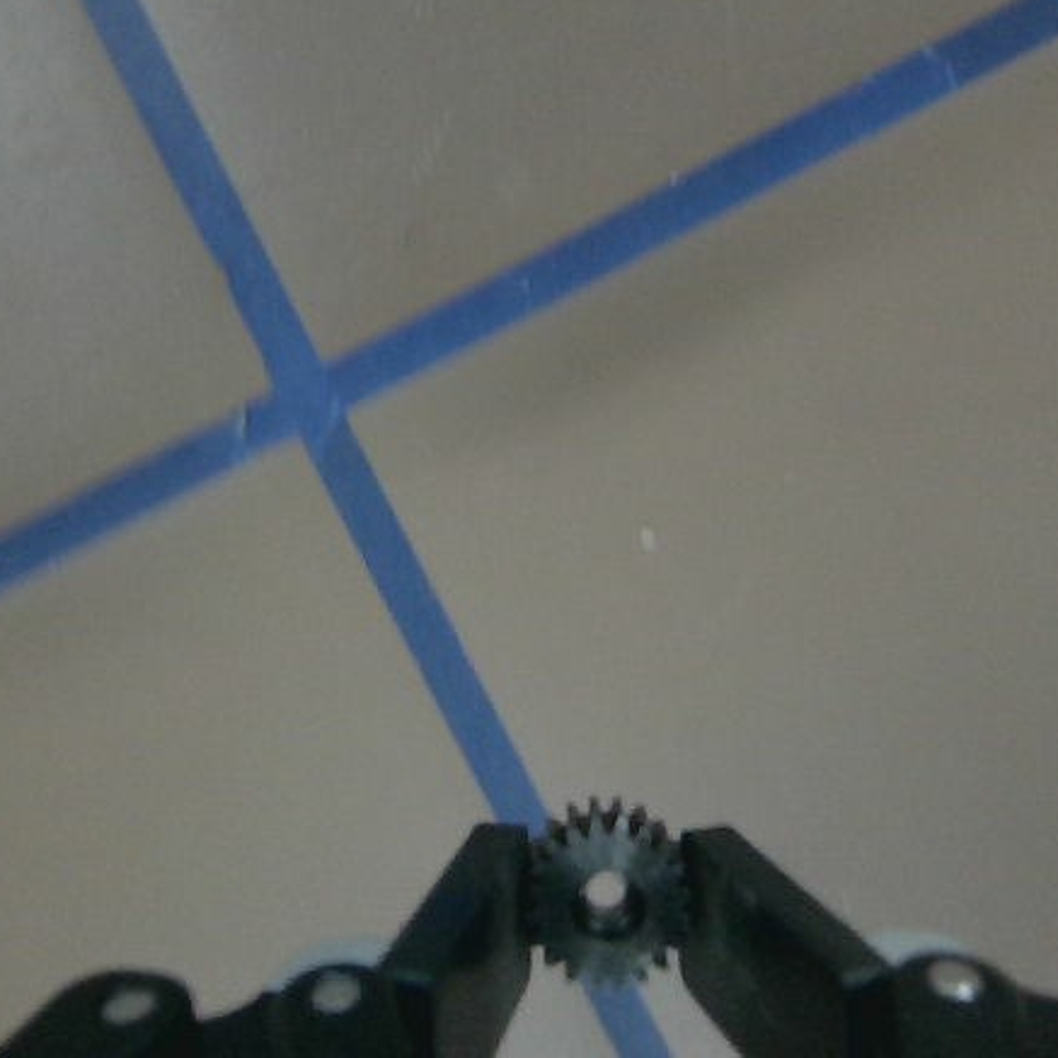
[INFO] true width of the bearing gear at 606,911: 0.02 meters.
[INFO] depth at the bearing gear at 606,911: 0.14 meters.
